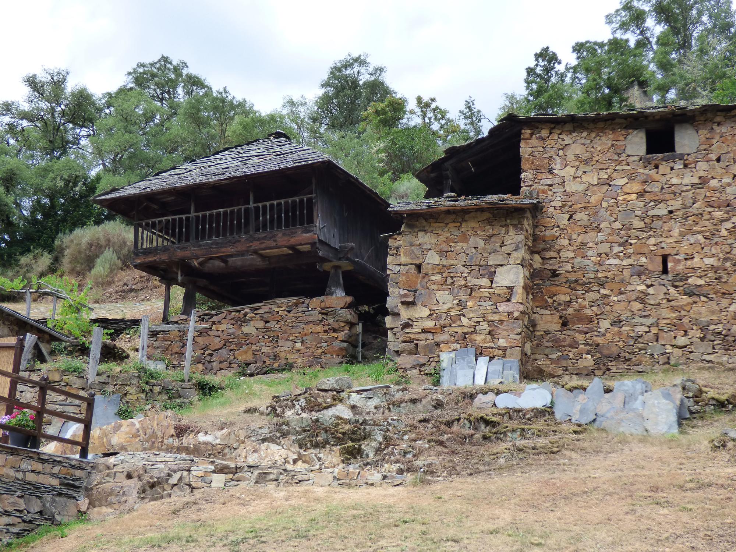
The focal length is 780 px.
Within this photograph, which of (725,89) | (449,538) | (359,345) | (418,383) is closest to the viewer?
(449,538)

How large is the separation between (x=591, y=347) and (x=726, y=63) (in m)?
15.9

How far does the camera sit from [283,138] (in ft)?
70.7

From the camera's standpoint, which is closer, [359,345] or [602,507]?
[602,507]

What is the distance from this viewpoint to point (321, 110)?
39.8 m

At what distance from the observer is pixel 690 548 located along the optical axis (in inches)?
293

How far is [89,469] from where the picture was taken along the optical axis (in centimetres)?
1086

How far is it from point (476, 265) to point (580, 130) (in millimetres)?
3752

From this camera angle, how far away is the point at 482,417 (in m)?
11.7

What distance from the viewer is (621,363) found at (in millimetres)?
14797

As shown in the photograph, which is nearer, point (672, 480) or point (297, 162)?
point (672, 480)

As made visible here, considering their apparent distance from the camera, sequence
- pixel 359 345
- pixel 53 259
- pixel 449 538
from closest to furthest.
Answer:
pixel 449 538 → pixel 359 345 → pixel 53 259

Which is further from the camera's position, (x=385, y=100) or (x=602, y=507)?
(x=385, y=100)

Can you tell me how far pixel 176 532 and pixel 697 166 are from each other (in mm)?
11916

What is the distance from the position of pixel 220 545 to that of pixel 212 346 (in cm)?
1053

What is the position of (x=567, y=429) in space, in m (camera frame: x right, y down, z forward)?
(2.93, 2.25, 11.36)

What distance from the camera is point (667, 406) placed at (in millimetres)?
11297

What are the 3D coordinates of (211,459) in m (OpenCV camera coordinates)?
(-2.28, 2.67, 11.27)

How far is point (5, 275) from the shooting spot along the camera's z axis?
31109mm

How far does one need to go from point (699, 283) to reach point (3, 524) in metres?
12.3

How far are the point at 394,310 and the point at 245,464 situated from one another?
5290 millimetres

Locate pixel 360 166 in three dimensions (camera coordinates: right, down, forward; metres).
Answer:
(-0.31, -4.24, 29.89)

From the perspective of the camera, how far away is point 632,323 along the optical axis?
14930 millimetres
